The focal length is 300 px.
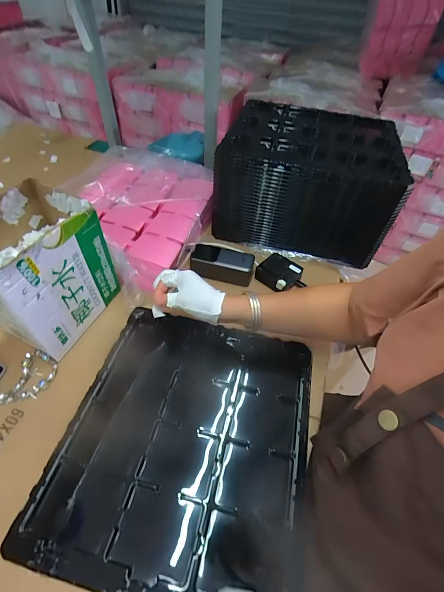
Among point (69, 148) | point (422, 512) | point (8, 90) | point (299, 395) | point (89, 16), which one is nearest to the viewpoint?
point (422, 512)

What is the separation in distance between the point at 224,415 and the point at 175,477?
0.352 feet

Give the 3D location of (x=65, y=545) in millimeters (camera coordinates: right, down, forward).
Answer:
(-184, 292, 349)

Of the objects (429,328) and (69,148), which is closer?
(429,328)

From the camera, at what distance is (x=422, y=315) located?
26.1 cm

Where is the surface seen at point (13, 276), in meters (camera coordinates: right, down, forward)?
(-0.260, -0.025, 0.372)

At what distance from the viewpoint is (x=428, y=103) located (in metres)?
1.531

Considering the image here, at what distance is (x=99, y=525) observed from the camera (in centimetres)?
36.6

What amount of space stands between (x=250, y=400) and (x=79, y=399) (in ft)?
0.861

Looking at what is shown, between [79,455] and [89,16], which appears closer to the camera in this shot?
[79,455]

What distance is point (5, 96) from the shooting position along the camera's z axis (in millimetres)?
1747

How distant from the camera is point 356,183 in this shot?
1.821ft

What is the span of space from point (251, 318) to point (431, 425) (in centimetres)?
26.6

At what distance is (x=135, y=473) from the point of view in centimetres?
39.7

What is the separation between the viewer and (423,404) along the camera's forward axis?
237mm

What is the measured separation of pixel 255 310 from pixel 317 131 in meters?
0.511

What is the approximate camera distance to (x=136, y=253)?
593mm

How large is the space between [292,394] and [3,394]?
44.8 centimetres

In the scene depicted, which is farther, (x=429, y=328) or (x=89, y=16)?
(x=89, y=16)

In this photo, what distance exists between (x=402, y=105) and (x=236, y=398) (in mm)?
1751

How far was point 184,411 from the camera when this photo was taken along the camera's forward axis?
18.18 inches

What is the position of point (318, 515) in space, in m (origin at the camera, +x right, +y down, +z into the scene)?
(0.103, 0.233, 0.316)

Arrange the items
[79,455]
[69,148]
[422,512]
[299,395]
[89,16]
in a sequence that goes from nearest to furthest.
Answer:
[422,512] → [79,455] → [299,395] → [89,16] → [69,148]
